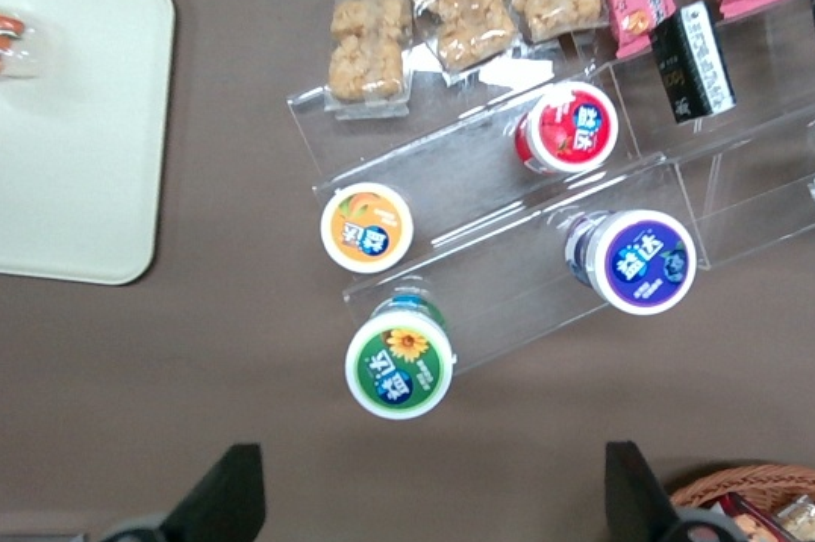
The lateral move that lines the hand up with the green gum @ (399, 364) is 0.030 m left.
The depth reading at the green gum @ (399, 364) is 0.297 m.
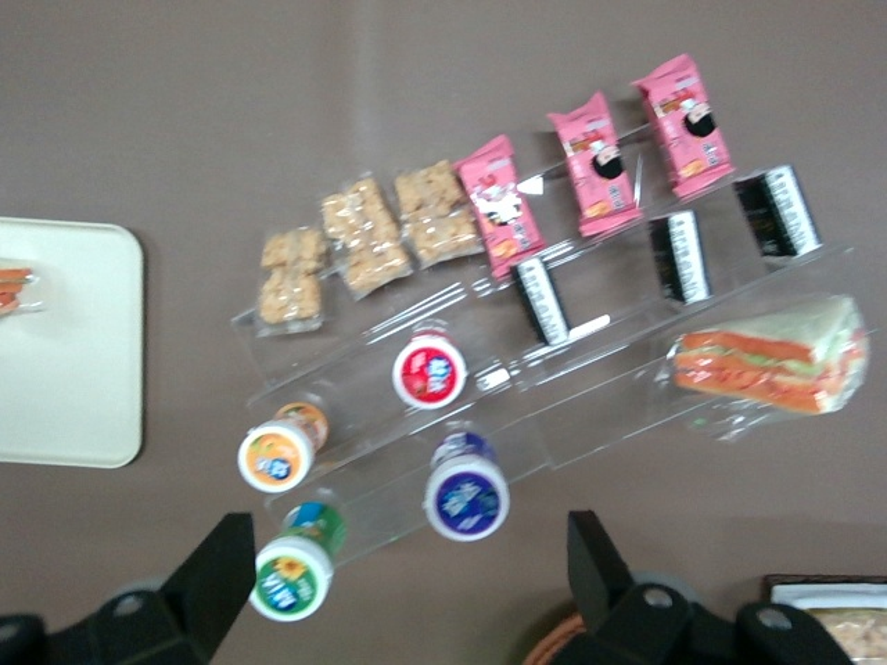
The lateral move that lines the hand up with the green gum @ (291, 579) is 0.100 m left.
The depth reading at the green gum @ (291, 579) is 0.366 m.
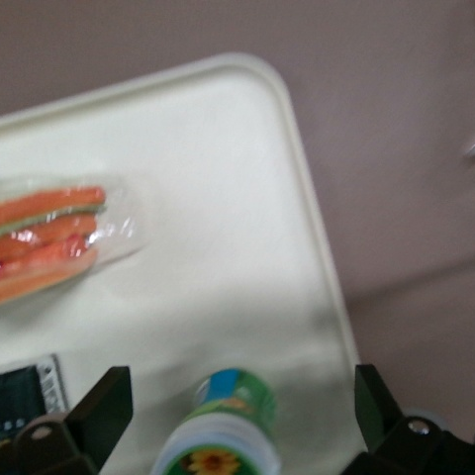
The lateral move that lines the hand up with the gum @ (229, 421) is 0.008 m left.
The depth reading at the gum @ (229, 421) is 0.165 m.
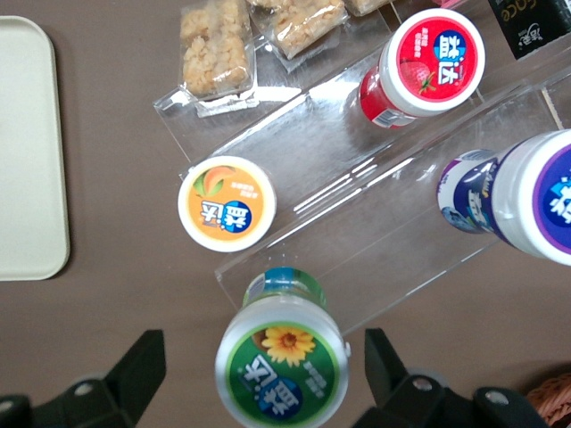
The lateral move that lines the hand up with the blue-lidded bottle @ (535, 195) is 0.104 m right.
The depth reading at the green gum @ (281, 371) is 0.136 m.
